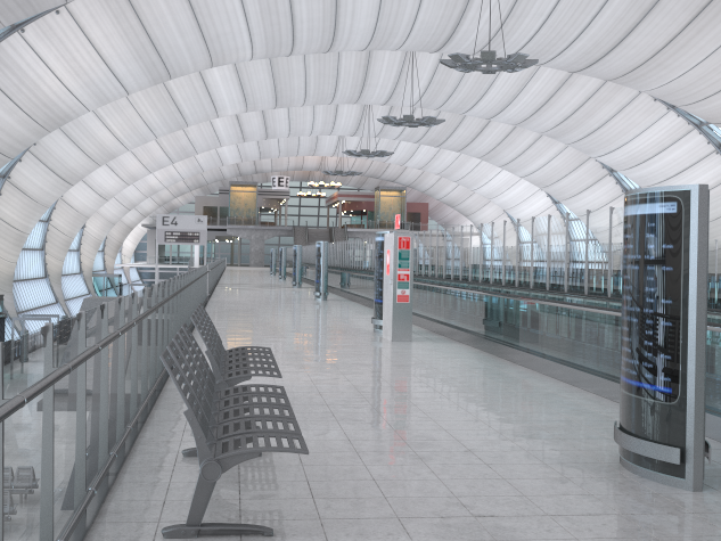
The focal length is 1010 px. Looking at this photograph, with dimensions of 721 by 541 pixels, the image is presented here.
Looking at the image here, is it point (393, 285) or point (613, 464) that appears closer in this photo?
point (613, 464)

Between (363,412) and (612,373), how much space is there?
2944 millimetres

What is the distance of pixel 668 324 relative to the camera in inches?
248

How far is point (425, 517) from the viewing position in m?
5.44

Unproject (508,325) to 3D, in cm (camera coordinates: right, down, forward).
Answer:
(212, 78, 1441)

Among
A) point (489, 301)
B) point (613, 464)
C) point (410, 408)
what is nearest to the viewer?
point (613, 464)

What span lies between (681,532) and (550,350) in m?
7.31

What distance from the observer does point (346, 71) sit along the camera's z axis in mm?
62345

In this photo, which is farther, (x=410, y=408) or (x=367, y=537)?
(x=410, y=408)

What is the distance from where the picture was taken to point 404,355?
1440 cm

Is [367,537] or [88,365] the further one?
[88,365]

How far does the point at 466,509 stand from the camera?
562 centimetres

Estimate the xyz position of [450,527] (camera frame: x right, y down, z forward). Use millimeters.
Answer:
(465, 1327, 5232)

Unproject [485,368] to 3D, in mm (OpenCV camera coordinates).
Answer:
(1608, 1254, 12942)

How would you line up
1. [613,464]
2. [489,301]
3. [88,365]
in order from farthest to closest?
[489,301] > [613,464] > [88,365]

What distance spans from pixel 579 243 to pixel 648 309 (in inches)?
380

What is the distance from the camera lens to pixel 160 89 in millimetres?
60354

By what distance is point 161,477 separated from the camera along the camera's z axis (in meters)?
6.28

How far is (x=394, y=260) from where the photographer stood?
16.8 meters

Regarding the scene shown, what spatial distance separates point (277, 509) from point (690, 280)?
284 cm

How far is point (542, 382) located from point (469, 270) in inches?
462

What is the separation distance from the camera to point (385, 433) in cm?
800

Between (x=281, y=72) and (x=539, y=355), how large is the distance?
51060 millimetres
